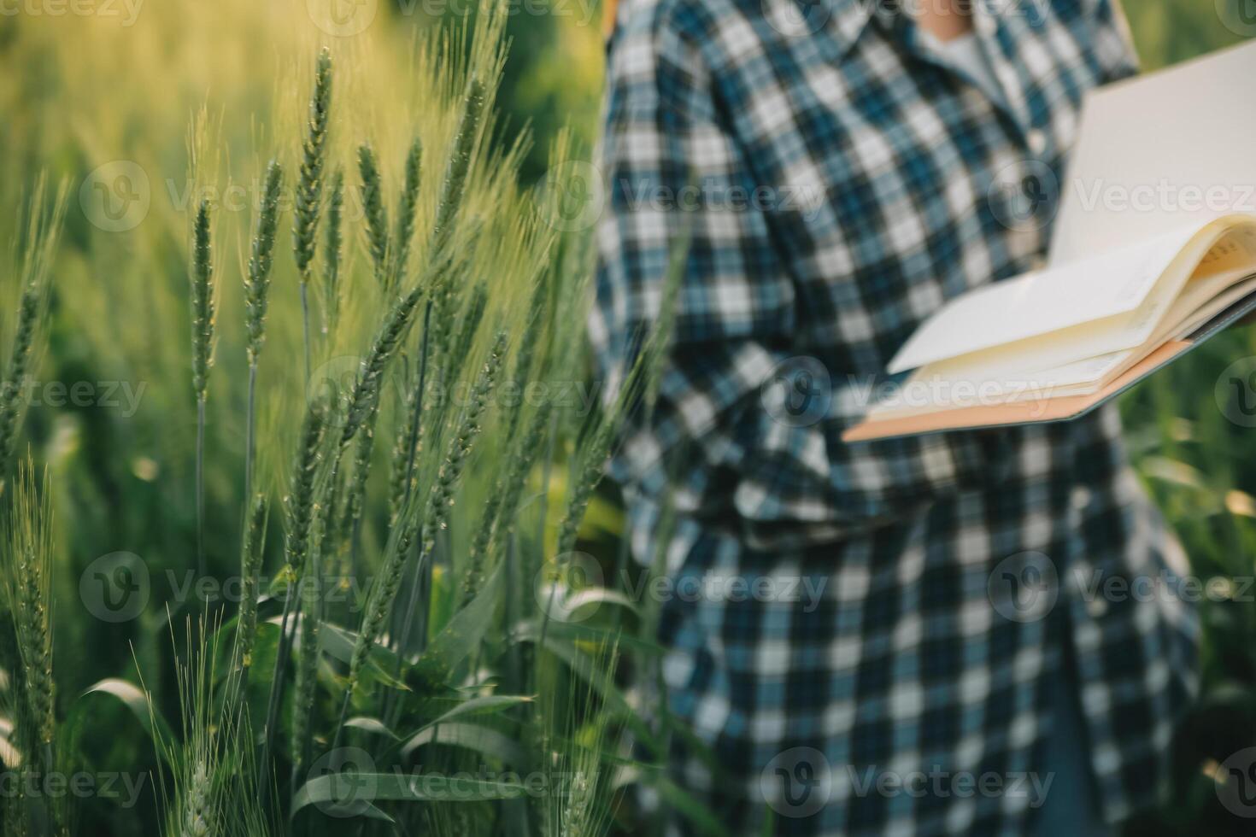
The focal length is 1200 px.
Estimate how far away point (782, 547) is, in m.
0.948
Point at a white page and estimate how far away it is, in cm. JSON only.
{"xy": [1044, 301], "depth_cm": 72.0}
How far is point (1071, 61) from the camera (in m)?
1.018
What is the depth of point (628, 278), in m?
0.901
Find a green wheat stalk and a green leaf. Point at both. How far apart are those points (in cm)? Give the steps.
Green wheat stalk: at (202, 354), depth: about 56.6 cm
Green leaf: at (398, 791), depth: about 51.5 cm
Gap in the image plane: about 21.6 cm
Depth gap = 56.6 - 51.5 = 5.1 cm
Total distance = sqrt(gap in the image plane^2 + depth gap^2) = sqrt(21.6^2 + 5.1^2) = 22.2 cm
